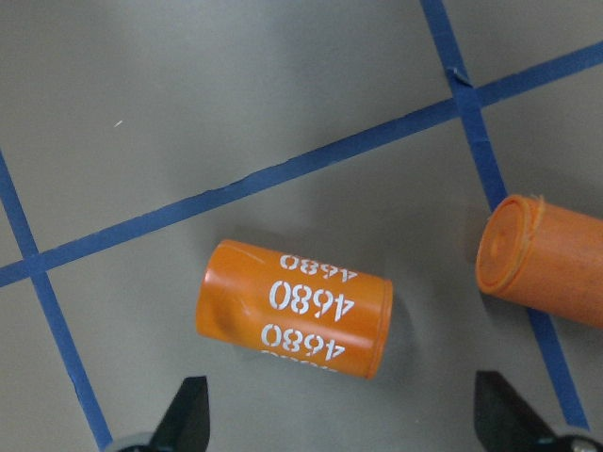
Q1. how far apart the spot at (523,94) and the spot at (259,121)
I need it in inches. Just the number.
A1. 5.1

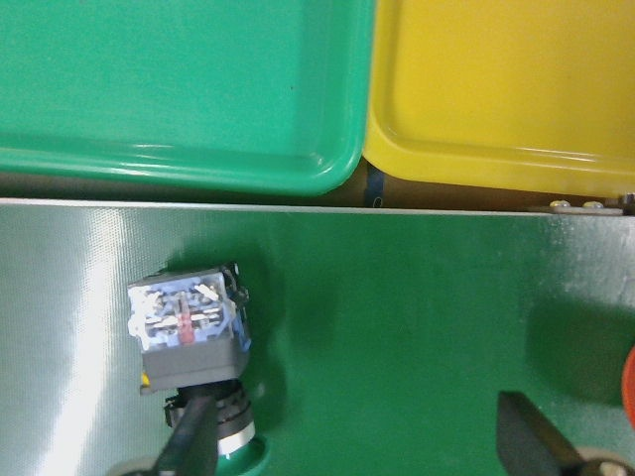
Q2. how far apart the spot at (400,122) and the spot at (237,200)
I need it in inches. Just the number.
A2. 3.8

